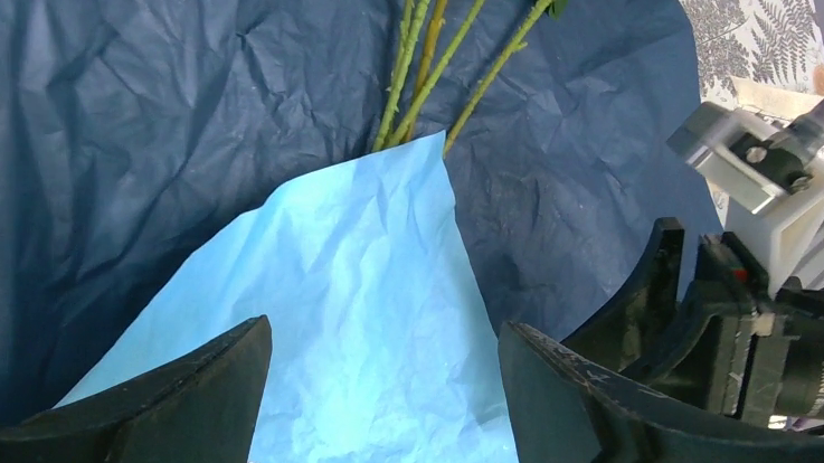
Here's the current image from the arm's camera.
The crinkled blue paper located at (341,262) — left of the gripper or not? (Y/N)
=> Y
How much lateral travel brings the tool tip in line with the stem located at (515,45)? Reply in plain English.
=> The off-center distance of the stem located at (515,45) from the gripper centerline is 8.0 cm to the right.
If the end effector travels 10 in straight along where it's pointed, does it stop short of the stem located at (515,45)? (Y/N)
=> N
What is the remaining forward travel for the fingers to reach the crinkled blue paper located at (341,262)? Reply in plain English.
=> Along where the gripper points, the separation between its tips and the crinkled blue paper located at (341,262) is 7.5 cm.
